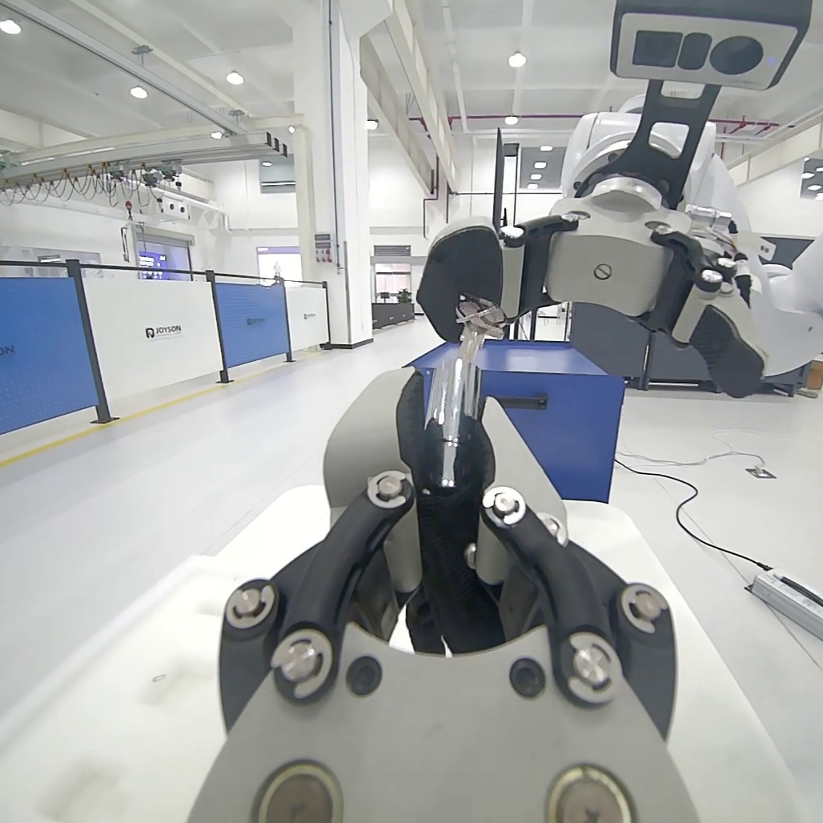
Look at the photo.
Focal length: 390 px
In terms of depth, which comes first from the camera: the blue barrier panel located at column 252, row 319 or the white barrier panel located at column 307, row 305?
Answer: The blue barrier panel.
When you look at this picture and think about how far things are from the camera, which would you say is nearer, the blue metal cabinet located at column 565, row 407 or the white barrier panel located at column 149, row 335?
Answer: The blue metal cabinet.
